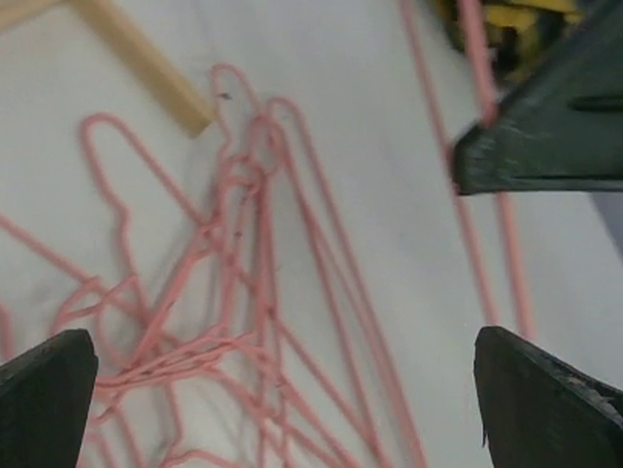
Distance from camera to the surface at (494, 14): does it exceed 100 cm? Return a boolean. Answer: false
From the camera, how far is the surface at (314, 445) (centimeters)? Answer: 43.6 cm
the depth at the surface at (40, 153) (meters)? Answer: 0.407 m
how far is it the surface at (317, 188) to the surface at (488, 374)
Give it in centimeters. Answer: 41.2 cm
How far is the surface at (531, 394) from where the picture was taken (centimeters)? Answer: 11.3 cm
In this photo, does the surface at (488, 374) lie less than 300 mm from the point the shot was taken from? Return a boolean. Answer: true
